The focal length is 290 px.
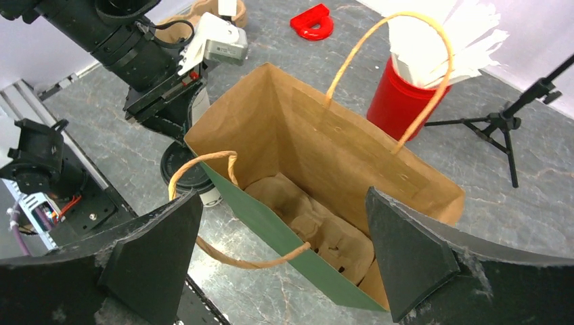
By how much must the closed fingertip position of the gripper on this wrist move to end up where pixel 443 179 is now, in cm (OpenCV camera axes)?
(12.9, -0.4, 8.7)

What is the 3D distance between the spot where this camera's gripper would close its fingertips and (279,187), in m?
0.344

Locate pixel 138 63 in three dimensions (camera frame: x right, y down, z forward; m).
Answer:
(-0.145, -0.099, 0.286)

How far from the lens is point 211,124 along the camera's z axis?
0.898 ft

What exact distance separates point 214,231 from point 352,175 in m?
0.268

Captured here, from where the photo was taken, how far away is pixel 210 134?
0.906 feet

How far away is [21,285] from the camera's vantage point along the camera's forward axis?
50 mm

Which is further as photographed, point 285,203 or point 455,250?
point 285,203

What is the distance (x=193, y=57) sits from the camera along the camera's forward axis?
0.286 meters

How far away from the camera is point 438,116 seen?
0.578m

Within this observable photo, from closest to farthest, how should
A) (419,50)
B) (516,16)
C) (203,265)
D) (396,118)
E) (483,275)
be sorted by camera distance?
(483,275) → (419,50) → (203,265) → (396,118) → (516,16)

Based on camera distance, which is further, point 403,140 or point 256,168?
point 256,168

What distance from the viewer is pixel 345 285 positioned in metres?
0.231

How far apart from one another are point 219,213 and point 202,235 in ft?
0.145

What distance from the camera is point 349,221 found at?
1.473 ft

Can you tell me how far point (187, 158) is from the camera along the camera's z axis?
1.335 feet

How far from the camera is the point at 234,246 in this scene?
1.555 ft

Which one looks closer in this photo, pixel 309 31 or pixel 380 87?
pixel 380 87

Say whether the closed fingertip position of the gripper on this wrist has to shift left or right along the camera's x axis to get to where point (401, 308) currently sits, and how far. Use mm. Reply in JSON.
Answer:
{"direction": "right", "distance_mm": 44}

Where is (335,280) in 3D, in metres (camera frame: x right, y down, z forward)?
(0.043, 0.101, 0.250)

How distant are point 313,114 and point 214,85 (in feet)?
1.278

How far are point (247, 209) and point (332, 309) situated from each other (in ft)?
0.774

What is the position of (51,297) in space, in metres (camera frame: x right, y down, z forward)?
(-0.045, 0.026, 0.056)

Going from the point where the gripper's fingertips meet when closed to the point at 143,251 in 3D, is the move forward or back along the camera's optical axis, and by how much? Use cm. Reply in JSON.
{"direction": "back", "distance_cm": 6.0}

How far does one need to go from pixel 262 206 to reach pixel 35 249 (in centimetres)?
47.4

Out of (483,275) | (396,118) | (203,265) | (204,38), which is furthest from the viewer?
(396,118)

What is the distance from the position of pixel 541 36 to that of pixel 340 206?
20.14 inches
